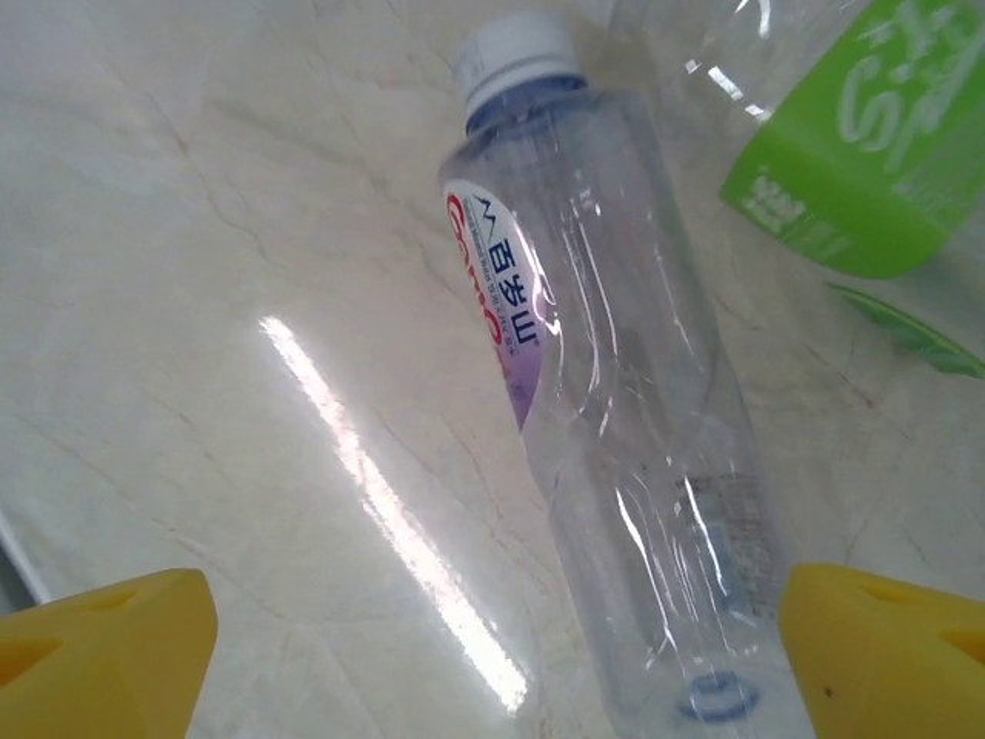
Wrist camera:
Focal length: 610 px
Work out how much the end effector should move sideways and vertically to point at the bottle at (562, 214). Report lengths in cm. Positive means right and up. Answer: 1.6, 4.4
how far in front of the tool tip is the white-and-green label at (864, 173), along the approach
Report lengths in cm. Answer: 5.1
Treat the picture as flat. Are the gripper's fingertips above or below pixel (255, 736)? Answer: above
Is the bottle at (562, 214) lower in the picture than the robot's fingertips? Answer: no
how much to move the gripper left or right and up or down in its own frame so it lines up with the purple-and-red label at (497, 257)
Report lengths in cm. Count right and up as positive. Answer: 0.1, 3.5
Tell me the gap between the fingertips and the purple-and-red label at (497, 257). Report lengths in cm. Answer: 7.5
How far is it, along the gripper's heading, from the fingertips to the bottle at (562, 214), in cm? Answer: 7.0
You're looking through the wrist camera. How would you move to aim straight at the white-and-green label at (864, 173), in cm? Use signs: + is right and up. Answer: 7.0, 5.6
